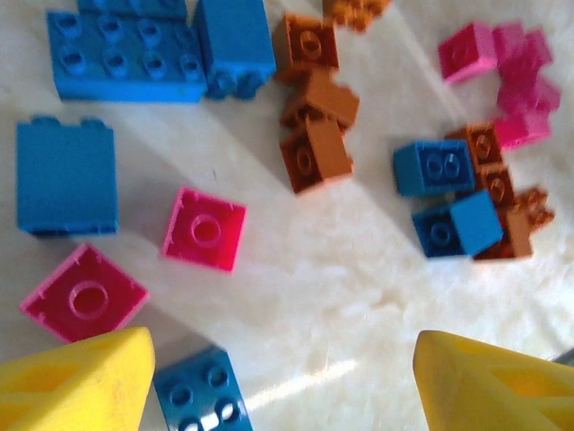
Relative to the fingertips, the closer of the orange lego at (316, 156) and the pink brick at (467, 56) is the orange lego.
To face the blue brick at (66, 190) head-on, the hand should translate 0.079 m to the left and 0.025 m up.
To be level with the blue brick at (66, 190), the gripper must still advance 0.048 m.
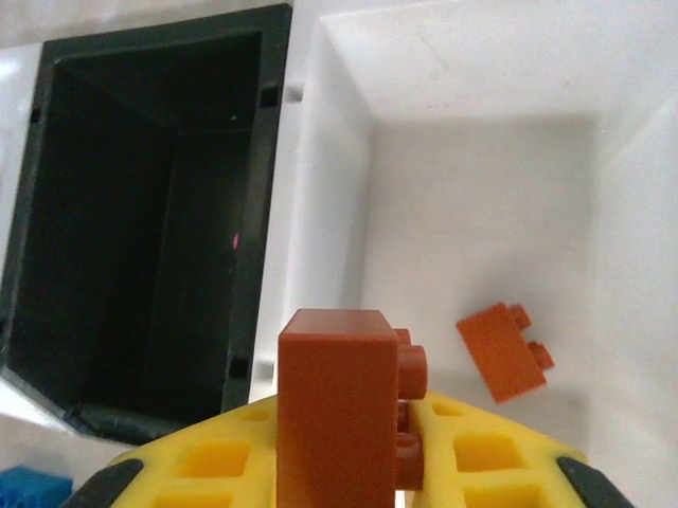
Relative to the fingertips, the closer of the black bin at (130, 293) and the blue brick is the black bin.
